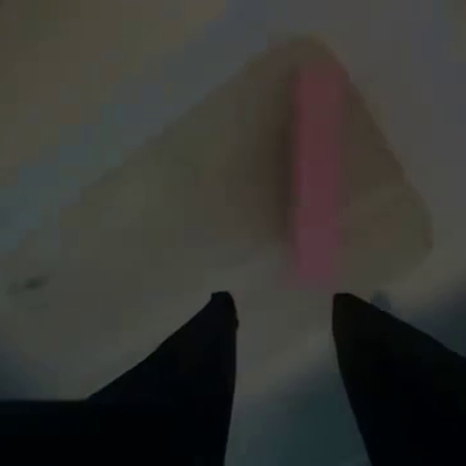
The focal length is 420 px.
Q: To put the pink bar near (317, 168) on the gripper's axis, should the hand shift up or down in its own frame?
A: Move the gripper up.
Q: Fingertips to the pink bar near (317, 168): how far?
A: Around 8.5 centimetres to the pink bar near (317, 168).
